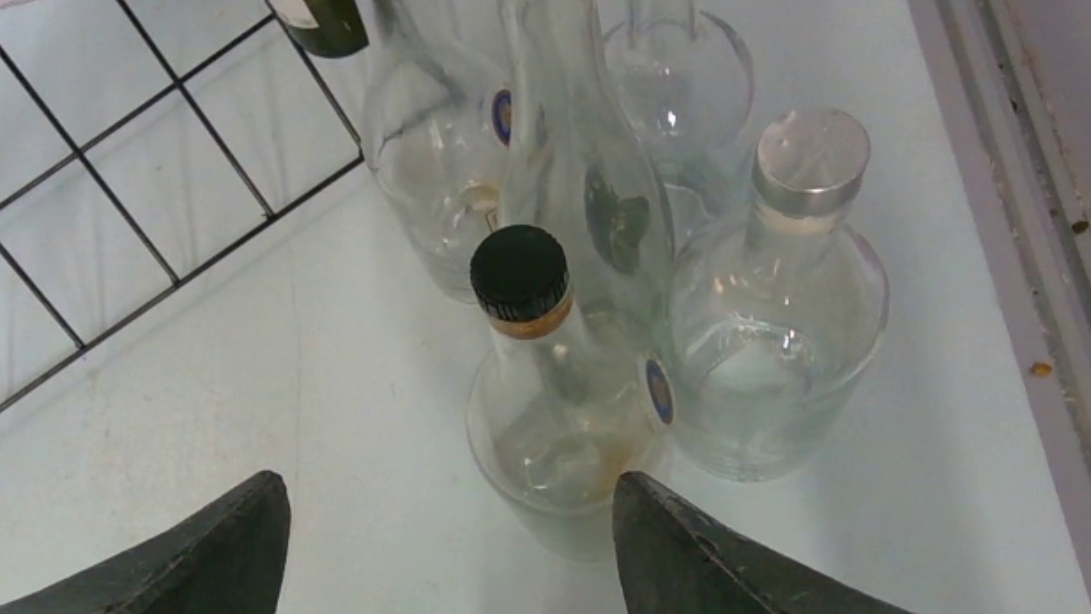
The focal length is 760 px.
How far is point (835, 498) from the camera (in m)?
0.41
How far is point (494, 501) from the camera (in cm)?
45.7
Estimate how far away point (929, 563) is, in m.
0.39
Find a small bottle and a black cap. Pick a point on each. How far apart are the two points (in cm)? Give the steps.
Small bottle: at (572, 404), depth ≈ 27.6 cm
Black cap: at (518, 266), depth ≈ 21.8 cm
Offset in the image plane ≈ 4.7 cm
Depth offset = 27.6 - 21.8 = 5.8 cm
Straight-line distance = √(offset in the image plane² + depth offset²) = √(4.7² + 5.8²) = 7.5 cm
